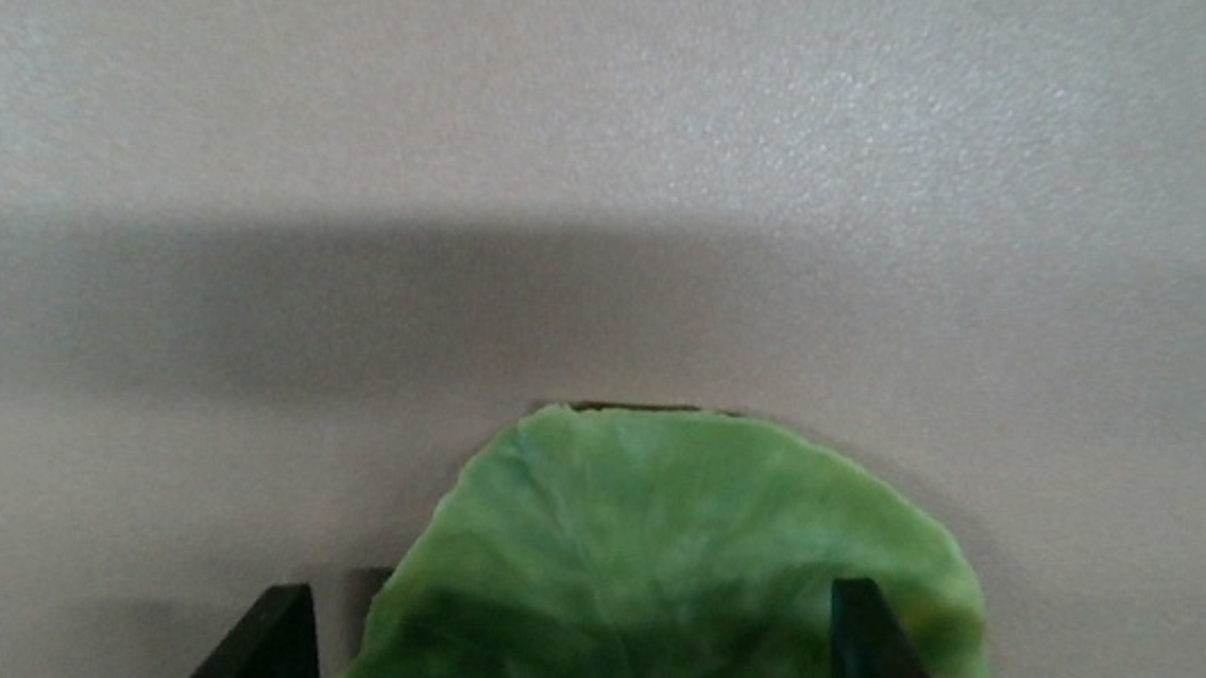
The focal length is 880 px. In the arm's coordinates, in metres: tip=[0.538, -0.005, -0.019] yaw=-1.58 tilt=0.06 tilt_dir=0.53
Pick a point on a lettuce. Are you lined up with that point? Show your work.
Lettuce: pixel (651, 626)
Where the gripper would land: (575, 595)
Error right in the picture ≈ 0.014 m
Error up in the picture ≈ 0.005 m, after correcting for the viewing angle (in raw pixels, the point is below the landing spot)
Picture right, in the arm's axes = (cos(yaw), sin(yaw)) = (cos(-1.58), sin(-1.58)) = (-0.009, -1.000)
Picture up, in the arm's axes = (-sin(yaw), cos(yaw)) = (1.000, -0.009)
Move = error right · picture right + error up · picture up = 0.014 · (-0.009, -1.000) + 0.005 · (1.000, -0.009) = (0.005, -0.014) m
Target = tip + move = (0.538, -0.005) + (0.005, -0.014) = (0.543, -0.019) m
Length of the move = √(0.005² + (-0.014)²) = 0.015 m
Lined up (within 0.02 m)? 0.015 < 0.02, so yes
